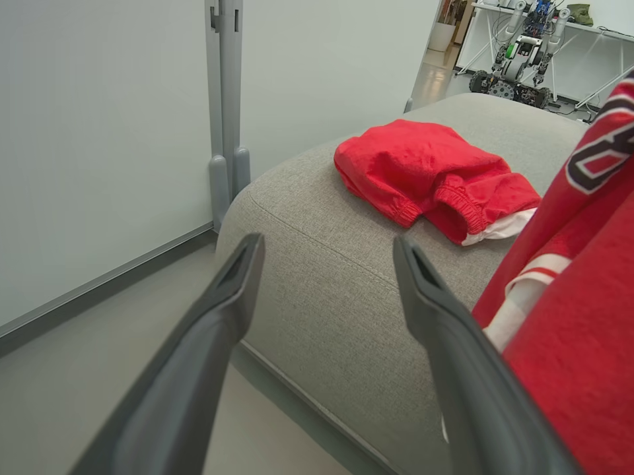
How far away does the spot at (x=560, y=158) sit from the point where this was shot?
0.565m.
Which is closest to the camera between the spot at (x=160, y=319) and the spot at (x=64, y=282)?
The spot at (x=64, y=282).
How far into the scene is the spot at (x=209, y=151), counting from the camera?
0.637m.
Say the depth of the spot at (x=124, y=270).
0.607m.
